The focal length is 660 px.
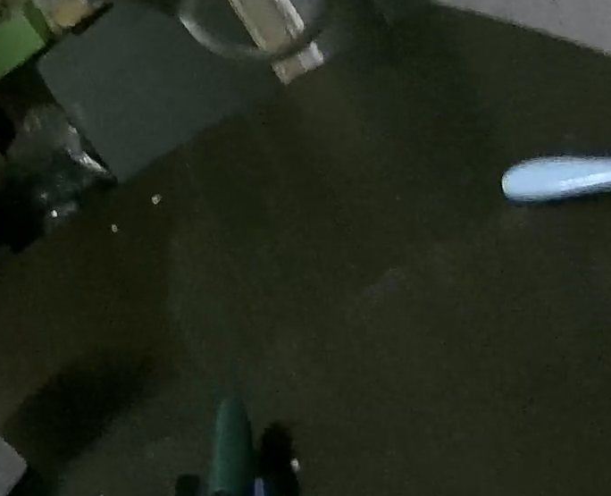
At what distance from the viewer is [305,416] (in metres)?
0.22

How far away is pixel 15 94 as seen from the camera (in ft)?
6.45

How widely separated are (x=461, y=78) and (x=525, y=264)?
19.8cm

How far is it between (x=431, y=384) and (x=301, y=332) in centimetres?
7.3

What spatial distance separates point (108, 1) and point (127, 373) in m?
0.34

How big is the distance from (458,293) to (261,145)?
0.27m

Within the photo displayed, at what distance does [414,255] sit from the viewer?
26.2 centimetres

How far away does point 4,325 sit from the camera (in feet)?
1.51

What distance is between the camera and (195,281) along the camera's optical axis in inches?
13.66

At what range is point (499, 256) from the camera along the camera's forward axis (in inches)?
9.20

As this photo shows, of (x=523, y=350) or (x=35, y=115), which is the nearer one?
(x=523, y=350)

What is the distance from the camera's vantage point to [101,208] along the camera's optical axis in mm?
565

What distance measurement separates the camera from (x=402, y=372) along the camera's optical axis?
212mm

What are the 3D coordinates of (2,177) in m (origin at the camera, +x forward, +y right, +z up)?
(1.832, -0.892, 0.231)

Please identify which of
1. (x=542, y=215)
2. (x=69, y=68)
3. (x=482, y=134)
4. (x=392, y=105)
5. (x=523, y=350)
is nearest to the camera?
(x=523, y=350)

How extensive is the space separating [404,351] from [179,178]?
33.5cm

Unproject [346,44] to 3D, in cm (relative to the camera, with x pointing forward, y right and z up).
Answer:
(78.5, 5.3, 24.8)

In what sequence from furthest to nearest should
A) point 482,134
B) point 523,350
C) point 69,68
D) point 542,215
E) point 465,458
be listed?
point 69,68 > point 482,134 > point 542,215 > point 523,350 > point 465,458

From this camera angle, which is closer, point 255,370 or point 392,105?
point 255,370

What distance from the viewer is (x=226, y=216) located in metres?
0.40

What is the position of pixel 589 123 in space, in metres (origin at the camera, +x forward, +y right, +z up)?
(0.276, 0.127, 0.058)

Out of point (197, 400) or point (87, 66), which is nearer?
point (197, 400)

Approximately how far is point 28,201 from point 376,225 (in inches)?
67.43
